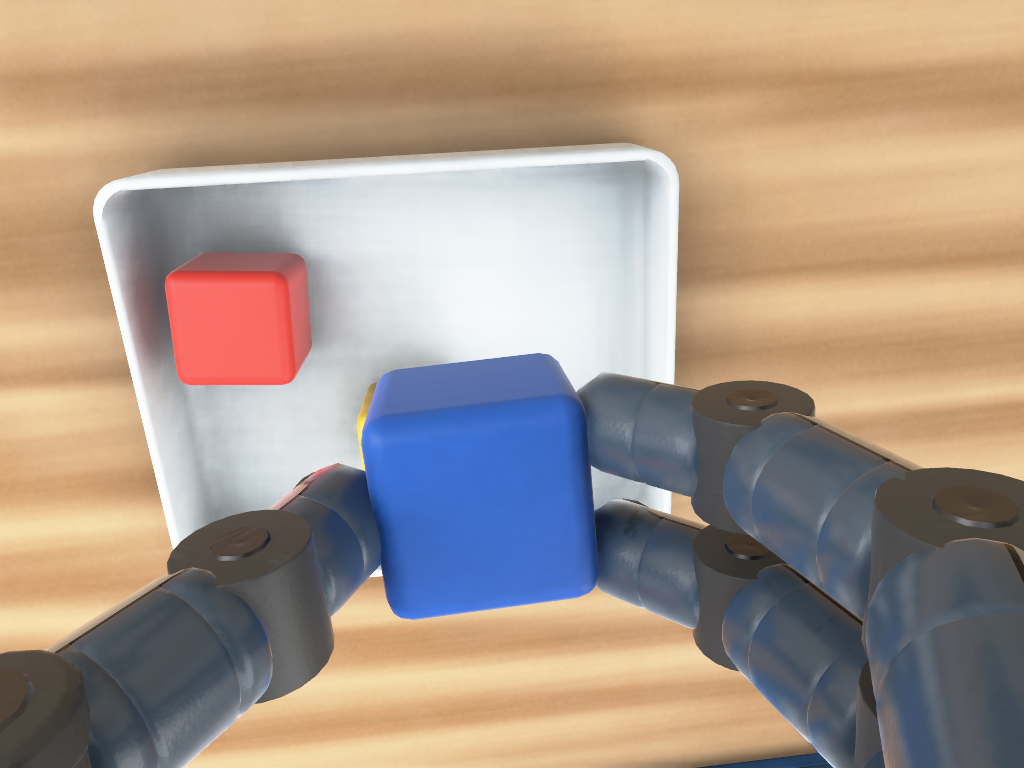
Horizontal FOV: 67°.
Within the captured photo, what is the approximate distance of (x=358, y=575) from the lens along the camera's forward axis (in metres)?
0.112

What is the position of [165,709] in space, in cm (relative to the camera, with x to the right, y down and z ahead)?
(-3.7, 3.5, 8.2)

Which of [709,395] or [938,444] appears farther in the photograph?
[938,444]

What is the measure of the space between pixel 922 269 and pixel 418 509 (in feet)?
0.733

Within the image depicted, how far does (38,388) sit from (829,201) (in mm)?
270

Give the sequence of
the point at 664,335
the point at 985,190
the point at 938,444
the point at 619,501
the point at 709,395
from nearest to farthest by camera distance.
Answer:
the point at 709,395, the point at 619,501, the point at 664,335, the point at 985,190, the point at 938,444

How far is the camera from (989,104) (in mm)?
247

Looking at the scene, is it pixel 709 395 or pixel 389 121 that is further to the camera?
pixel 389 121

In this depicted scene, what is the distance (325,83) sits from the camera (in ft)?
0.761

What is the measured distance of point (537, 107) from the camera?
238 millimetres

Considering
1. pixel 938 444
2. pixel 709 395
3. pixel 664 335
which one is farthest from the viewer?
pixel 938 444

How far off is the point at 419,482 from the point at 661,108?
17.3 centimetres

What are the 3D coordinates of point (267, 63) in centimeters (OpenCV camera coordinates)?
(-7.2, -9.5, 22.9)

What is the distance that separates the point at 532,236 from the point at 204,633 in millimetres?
183

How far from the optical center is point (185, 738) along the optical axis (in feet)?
0.277

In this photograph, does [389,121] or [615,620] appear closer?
[389,121]

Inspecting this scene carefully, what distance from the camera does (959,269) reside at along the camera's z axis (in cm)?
26.5

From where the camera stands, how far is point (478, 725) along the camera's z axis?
0.322m

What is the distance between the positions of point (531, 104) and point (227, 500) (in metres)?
0.171

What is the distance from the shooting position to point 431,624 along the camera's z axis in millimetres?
303

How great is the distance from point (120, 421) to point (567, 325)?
156mm

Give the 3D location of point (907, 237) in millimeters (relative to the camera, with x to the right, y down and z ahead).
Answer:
(133, -49, 260)

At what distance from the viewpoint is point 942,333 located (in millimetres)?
273
